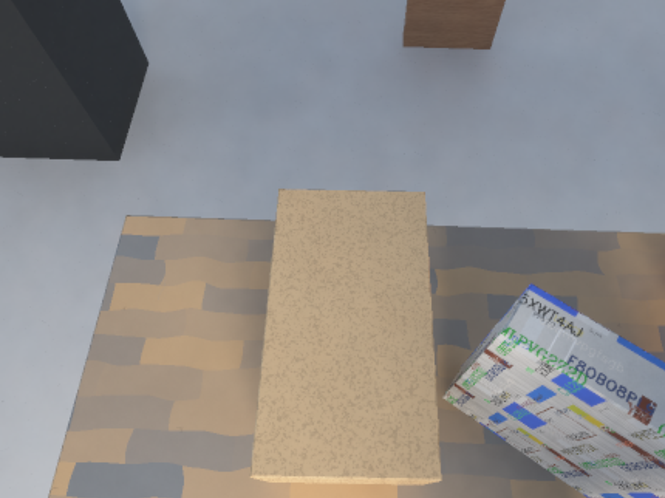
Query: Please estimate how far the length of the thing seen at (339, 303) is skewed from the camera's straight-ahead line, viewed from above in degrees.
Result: 5
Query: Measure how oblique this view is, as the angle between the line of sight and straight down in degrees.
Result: 28
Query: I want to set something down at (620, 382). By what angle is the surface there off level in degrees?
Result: 0
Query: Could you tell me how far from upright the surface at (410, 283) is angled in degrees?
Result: 90
